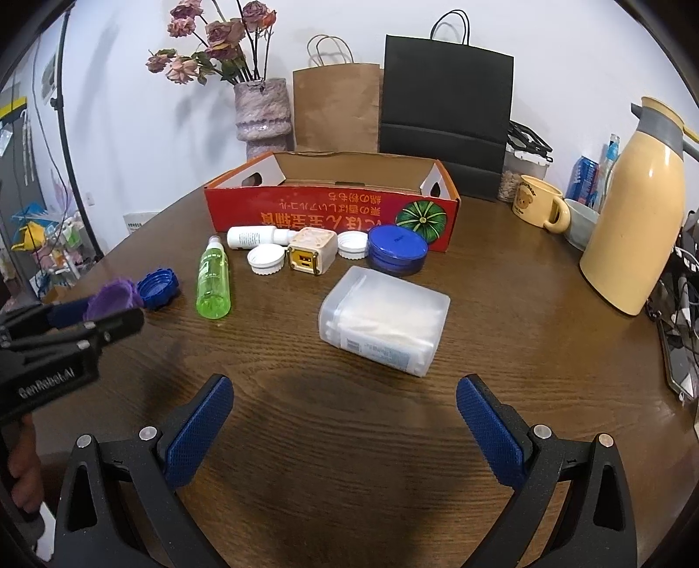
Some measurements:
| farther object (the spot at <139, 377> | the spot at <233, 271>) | the spot at <233, 271> |
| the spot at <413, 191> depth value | 0.473 m |
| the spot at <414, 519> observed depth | 0.110 m |
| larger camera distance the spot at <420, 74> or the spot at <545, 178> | the spot at <545, 178> |
